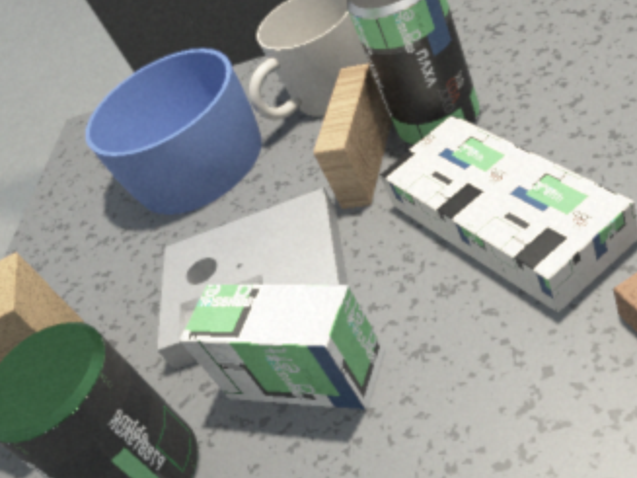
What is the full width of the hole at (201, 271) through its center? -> 2.5 centimetres
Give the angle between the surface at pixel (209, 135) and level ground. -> 88°
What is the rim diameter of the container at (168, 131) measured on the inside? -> 12.6 centimetres
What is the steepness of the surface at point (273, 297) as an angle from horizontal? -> 0°
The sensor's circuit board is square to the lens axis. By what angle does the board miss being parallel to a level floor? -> 50°
